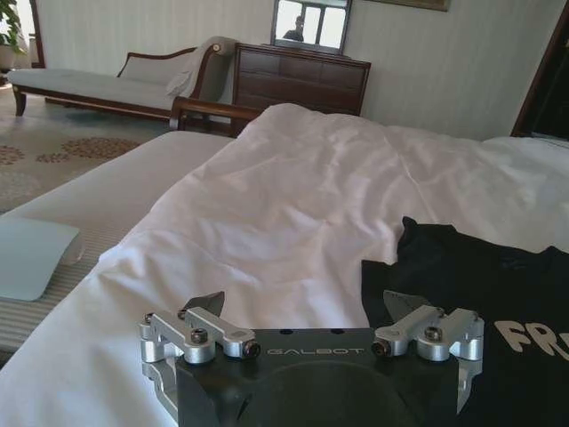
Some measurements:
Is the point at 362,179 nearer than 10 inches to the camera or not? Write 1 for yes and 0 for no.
0
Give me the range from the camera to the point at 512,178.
approx. 40.2 inches
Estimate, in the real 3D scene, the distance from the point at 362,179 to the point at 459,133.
approx. 124.2 inches
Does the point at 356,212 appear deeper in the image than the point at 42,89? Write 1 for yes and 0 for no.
0
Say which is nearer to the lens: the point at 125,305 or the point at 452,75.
the point at 125,305
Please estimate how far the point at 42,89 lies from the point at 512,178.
approx. 138.8 inches
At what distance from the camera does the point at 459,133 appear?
approx. 136.1 inches
